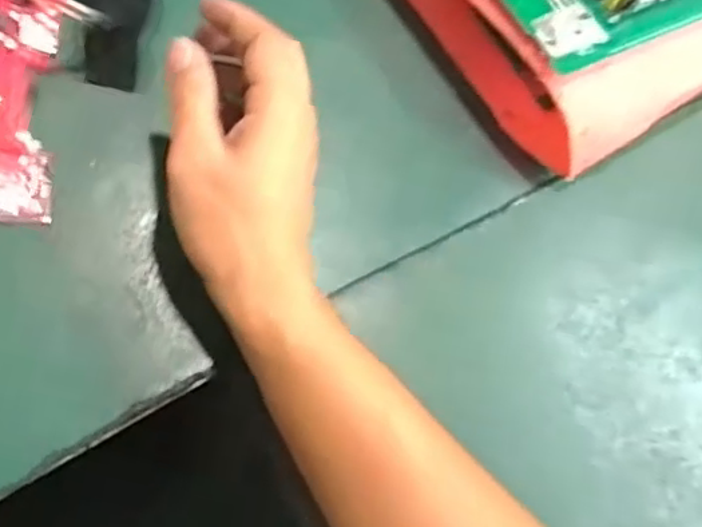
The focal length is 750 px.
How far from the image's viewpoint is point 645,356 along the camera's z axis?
1.327 ft

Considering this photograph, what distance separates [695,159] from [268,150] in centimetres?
25.7

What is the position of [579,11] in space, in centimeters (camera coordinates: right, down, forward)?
(10.6, -12.6, 38.9)

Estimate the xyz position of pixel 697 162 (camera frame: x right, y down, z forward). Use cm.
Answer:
(17.7, -6.0, 45.6)

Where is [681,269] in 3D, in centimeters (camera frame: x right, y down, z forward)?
(15.5, -0.2, 42.7)

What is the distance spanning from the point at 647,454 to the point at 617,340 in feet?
0.17

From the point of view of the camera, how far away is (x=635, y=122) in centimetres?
41.7

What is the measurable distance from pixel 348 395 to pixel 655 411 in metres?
0.17

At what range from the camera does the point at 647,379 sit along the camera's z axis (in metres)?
0.40

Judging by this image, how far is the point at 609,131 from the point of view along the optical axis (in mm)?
418

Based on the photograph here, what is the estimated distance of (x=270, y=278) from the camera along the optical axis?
1.040ft

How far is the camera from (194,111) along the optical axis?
314 mm

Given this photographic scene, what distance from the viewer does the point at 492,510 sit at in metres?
0.31

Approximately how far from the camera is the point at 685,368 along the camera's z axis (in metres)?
0.41

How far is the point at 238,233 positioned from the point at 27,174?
123 mm

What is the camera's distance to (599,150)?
1.367 feet
